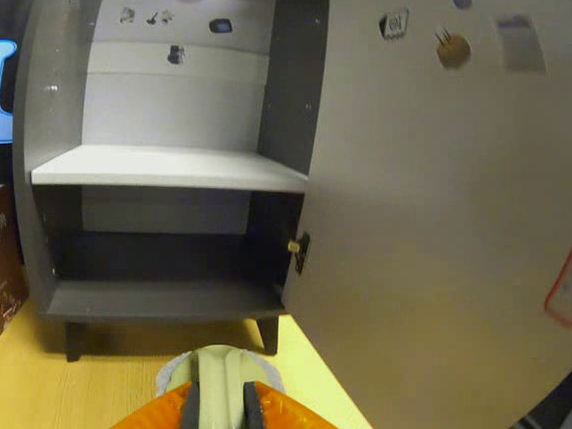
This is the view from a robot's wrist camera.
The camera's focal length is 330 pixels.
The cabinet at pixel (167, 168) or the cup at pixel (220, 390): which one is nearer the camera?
The cup.
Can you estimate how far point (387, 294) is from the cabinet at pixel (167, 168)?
28.6 centimetres.
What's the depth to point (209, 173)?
35.5 centimetres.
